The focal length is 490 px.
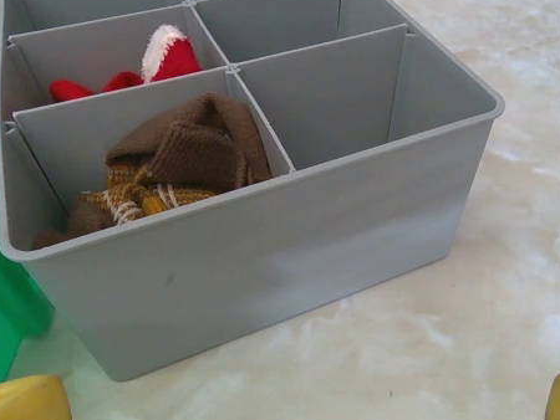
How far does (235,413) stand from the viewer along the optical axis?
6.81 inches

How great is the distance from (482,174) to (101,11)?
21.8 cm

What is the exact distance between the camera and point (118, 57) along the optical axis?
0.22 meters

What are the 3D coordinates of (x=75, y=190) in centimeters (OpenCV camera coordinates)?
(-7.7, -0.7, 18.9)

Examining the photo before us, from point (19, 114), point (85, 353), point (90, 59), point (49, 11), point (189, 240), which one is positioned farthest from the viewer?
point (49, 11)

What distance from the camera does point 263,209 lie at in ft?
0.47

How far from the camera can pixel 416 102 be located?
0.20 m

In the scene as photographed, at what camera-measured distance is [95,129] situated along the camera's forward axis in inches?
6.97

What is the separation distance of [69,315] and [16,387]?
0.210ft

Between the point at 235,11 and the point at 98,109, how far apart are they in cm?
8.8

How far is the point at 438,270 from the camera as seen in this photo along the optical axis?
20.9 centimetres

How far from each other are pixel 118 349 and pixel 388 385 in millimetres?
96

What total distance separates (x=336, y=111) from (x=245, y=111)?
5.9 centimetres

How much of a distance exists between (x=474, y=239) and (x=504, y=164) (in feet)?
0.19

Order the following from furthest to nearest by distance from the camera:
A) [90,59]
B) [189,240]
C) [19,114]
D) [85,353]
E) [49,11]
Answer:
1. [49,11]
2. [90,59]
3. [85,353]
4. [19,114]
5. [189,240]

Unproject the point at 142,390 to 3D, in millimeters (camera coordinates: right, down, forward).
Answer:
(-50, 66, 181)

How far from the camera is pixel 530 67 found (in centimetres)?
31.5

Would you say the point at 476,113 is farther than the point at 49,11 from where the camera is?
No

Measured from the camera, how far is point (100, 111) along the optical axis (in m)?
0.17

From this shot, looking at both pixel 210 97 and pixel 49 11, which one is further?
pixel 49 11

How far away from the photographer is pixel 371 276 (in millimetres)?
198

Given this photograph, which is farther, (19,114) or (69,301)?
(19,114)

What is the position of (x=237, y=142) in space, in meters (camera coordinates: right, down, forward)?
(-0.014, -0.023, 0.168)
